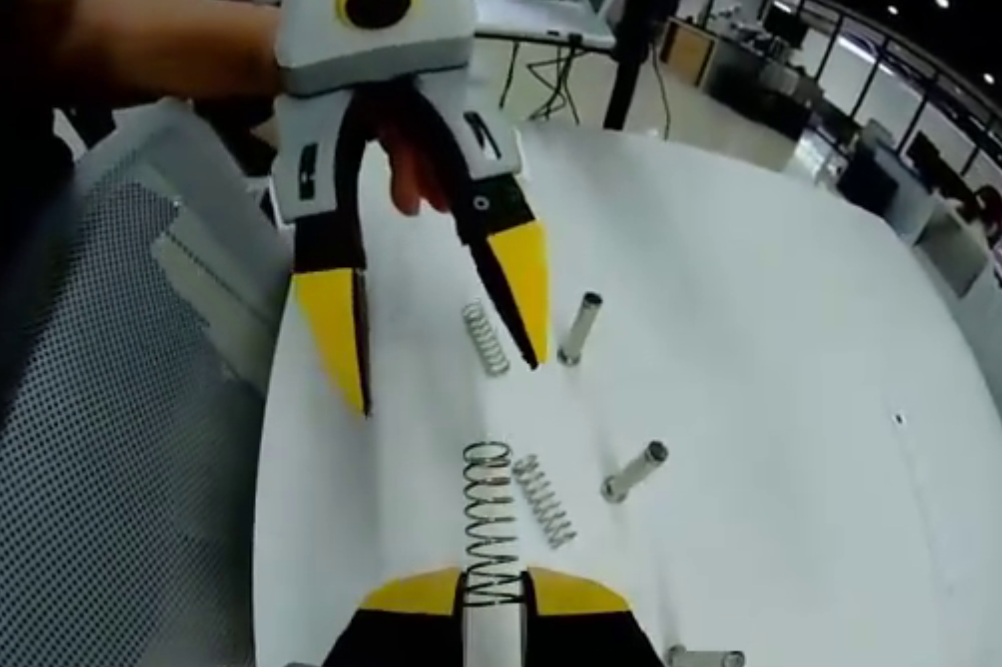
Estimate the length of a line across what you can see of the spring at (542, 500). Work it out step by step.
Physical span ≈ 5.2 cm
Opposite edges: (522, 460), (564, 542)
Span in the image = sqrt((564 - 522)^2 + (542 - 460)^2) = 92 px
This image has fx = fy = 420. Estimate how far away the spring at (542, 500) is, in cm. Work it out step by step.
Depth = focal length * physical span / span in the image = 420 * 5.2 / 92 = 23.7 cm
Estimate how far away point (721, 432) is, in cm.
26.1
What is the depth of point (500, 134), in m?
0.140
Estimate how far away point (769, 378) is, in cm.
29.3
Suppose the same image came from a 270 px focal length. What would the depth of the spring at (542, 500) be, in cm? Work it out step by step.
Depth = focal length * physical span / span in the image = 270 * 5.2 / 92 = 15.3 cm
